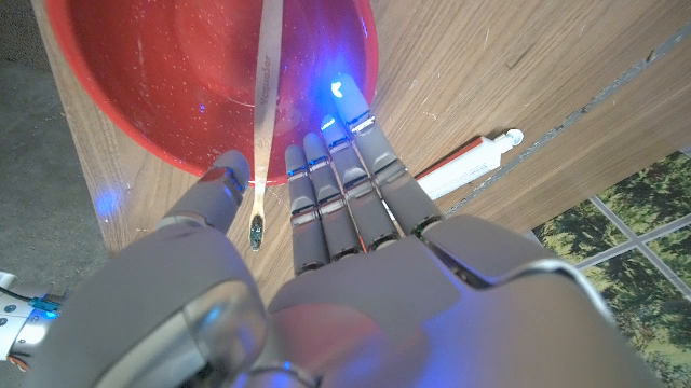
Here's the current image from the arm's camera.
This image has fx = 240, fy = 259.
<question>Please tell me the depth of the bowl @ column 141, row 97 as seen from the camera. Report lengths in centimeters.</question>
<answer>Roughly 16.2 centimeters</answer>
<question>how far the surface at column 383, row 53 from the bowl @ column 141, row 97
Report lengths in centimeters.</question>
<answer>Roughly 17.7 centimeters</answer>
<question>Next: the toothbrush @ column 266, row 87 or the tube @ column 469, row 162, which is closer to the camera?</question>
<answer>The toothbrush</answer>
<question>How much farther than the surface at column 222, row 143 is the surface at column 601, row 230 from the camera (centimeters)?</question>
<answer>Roughly 23.8 centimeters</answer>
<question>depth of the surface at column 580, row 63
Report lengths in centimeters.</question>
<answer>Roughly 23.1 centimeters</answer>
